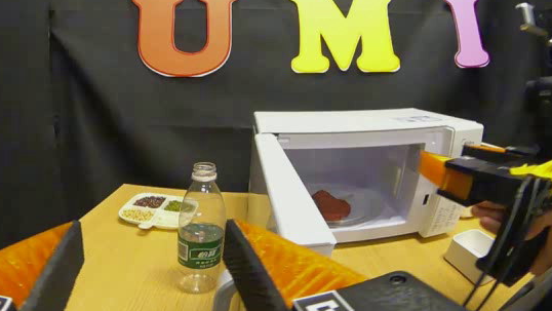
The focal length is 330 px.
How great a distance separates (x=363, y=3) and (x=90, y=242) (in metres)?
0.98

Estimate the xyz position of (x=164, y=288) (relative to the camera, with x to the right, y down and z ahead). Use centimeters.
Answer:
(-13.4, 22.1, 41.3)

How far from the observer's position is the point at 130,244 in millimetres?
508

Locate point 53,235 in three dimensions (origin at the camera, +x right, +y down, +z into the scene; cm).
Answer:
(-8.7, 4.4, 11.2)

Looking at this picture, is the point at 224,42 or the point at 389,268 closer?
the point at 389,268

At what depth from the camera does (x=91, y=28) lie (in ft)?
2.42

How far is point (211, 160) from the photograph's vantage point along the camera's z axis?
897 mm

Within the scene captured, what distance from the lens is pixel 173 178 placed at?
899mm

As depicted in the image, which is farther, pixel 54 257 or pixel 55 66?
pixel 55 66

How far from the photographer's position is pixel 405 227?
22.44 inches

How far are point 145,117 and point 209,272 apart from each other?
586mm

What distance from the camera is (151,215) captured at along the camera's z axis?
60.7 centimetres

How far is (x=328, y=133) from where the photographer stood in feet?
1.56

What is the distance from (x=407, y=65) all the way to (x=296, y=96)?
379mm

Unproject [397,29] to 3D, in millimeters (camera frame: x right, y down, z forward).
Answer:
(406, -399, 911)

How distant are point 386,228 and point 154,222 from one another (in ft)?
1.39

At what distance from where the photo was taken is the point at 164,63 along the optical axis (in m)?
0.82

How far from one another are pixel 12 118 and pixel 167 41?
0.49 metres

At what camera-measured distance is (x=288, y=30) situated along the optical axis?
2.842 ft

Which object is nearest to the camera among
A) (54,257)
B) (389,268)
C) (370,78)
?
(54,257)

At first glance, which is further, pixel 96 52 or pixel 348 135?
pixel 96 52

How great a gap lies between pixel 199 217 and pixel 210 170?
2.62 inches

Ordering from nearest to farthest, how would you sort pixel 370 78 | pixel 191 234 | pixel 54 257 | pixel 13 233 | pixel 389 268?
1. pixel 54 257
2. pixel 191 234
3. pixel 389 268
4. pixel 13 233
5. pixel 370 78
